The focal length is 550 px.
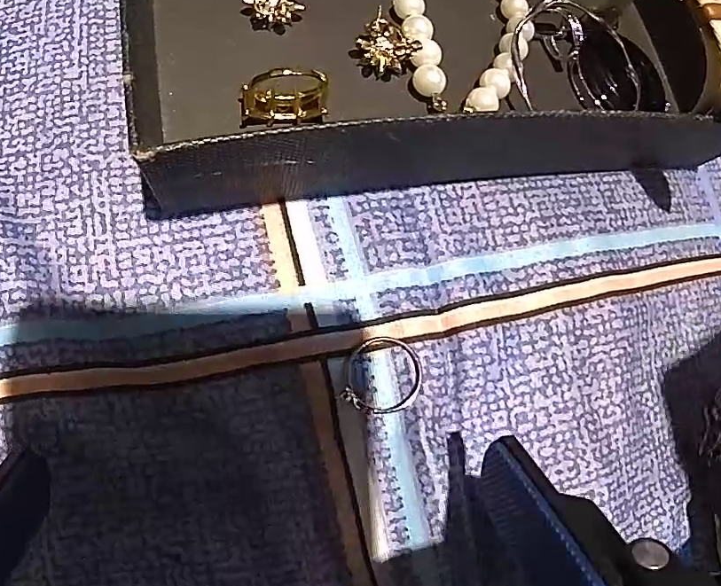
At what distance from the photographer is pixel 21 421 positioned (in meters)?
0.114

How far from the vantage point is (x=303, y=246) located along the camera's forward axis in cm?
14.3

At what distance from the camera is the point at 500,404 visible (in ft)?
0.472

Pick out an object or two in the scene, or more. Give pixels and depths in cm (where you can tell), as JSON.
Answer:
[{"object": "black tray", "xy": [357, 153], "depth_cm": 12.1}, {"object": "silver ring", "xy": [384, 375]}, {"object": "watch", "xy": [703, 47]}, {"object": "pearl bracelet", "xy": [433, 47]}, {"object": "gold ring", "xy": [284, 97]}]

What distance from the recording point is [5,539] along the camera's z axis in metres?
0.074

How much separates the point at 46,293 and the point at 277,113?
0.258 ft

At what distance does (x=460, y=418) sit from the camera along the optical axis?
0.140 m

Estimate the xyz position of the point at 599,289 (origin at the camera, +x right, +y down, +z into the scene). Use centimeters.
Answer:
(7.4, -0.1, 15.7)

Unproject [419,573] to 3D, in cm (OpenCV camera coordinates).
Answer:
(1.8, 7.2, 12.8)

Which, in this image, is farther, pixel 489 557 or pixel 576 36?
pixel 576 36

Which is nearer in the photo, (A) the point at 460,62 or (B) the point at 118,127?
(B) the point at 118,127

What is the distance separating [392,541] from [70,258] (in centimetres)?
11.1

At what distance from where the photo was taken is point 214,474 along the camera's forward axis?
12.3cm

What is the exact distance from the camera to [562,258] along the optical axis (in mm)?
157

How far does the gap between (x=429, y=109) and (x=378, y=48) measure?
0.079 ft

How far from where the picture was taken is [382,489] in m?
0.132

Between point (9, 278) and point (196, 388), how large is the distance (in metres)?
0.057
